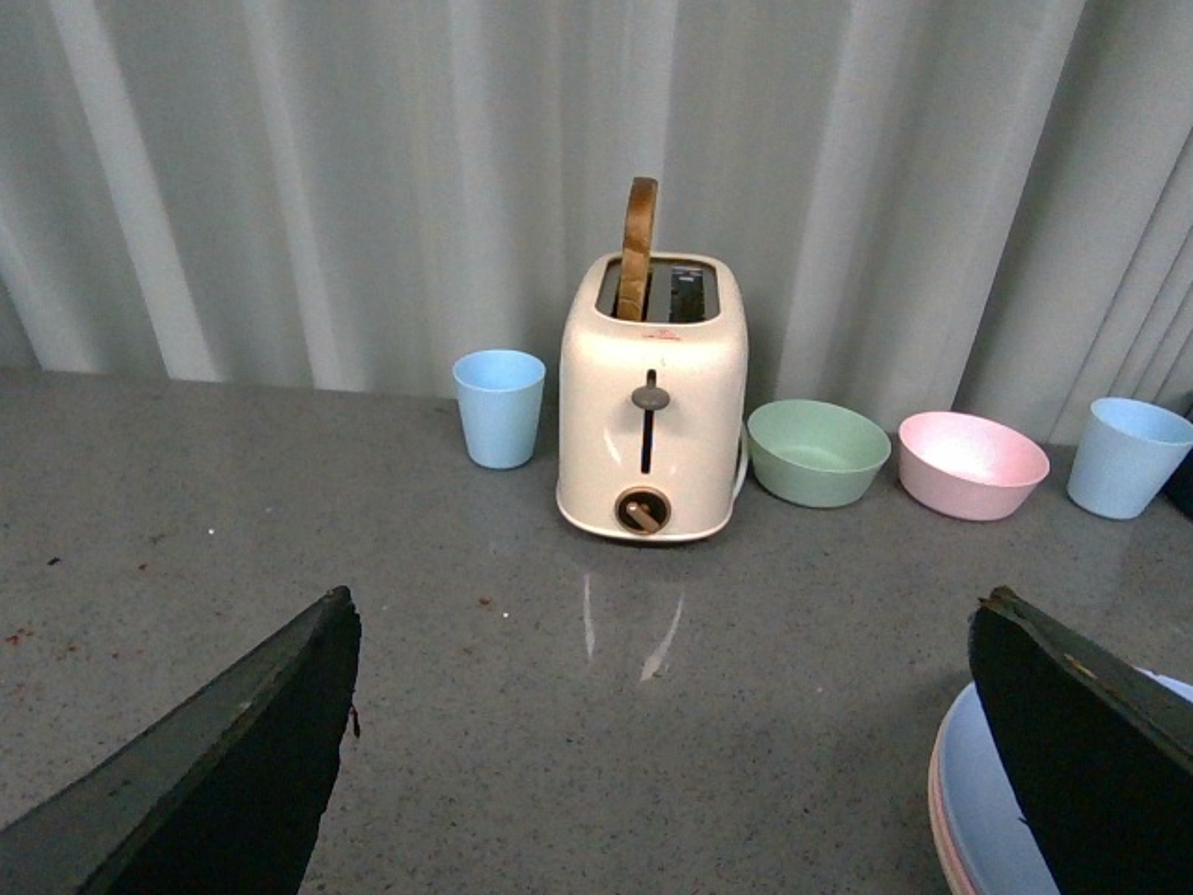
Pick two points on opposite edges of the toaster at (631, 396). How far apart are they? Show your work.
Real size ≈ 12.4 cm
Opposite edges: (559, 394), (743, 400)
Size in the image = √((743 − 559)² + (400 − 394)²) = 184 px
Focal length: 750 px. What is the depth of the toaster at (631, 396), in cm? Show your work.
Distance = focal length × real size ÷ size in the image = 750 × 12.4 ÷ 184 = 50.5 cm
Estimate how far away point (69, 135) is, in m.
0.679
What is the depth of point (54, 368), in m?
0.799
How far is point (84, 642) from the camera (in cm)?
46.0
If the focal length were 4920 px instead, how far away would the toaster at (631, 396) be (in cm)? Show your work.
Distance = focal length × real size ÷ size in the image = 4920 × 12.4 ÷ 184 = 331.6 cm
